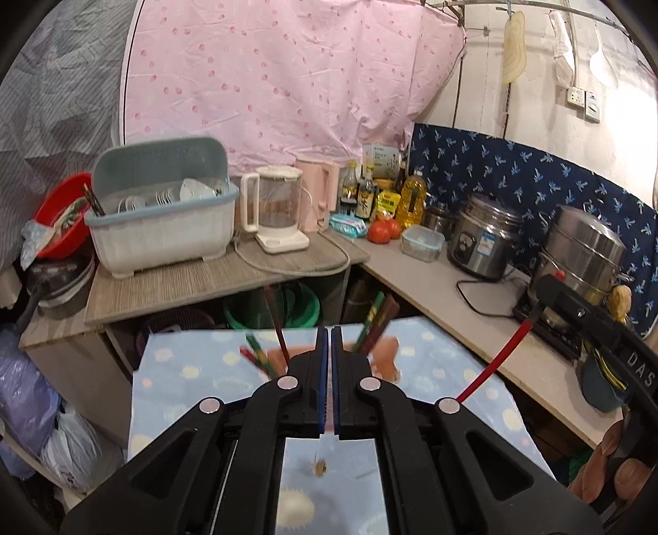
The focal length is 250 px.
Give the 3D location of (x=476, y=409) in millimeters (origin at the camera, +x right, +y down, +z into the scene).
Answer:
(288, 279, 379)

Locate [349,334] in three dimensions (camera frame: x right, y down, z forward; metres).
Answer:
(0.045, 0.150, 0.550)

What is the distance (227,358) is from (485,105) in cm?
139.3

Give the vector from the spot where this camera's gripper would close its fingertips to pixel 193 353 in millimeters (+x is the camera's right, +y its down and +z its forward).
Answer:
(-269, 135, 296)

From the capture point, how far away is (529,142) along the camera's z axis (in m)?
0.739

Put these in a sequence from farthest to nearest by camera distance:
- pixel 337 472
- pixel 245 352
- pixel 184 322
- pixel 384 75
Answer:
pixel 384 75
pixel 184 322
pixel 337 472
pixel 245 352

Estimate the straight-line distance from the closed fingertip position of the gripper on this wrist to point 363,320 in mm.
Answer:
922

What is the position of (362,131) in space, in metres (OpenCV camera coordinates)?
(0.152, -0.618, 1.035)

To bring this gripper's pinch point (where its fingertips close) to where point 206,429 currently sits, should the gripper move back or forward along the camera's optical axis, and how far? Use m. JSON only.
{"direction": "back", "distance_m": 0.076}

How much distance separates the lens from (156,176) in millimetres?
585

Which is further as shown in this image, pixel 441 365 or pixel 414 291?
pixel 414 291

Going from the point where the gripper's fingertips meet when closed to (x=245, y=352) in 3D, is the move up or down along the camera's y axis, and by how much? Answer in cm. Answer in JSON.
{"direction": "down", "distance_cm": 4.2}

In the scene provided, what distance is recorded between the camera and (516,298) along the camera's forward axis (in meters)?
0.701

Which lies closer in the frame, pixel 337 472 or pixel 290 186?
pixel 337 472

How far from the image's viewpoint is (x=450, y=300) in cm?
65.3

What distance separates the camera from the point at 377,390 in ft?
0.240

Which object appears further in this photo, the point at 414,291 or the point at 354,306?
the point at 354,306

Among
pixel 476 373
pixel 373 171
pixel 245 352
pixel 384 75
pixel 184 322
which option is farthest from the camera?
pixel 373 171

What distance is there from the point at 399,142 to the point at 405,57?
46.0cm

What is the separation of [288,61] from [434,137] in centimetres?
77.0

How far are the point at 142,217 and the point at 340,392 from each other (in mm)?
559

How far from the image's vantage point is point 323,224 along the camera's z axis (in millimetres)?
862

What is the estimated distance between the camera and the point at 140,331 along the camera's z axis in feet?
2.042

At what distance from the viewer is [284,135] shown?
81.3cm

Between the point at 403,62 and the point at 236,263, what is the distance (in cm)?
108.7

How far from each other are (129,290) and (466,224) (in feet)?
3.279

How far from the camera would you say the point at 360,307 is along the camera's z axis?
994 millimetres
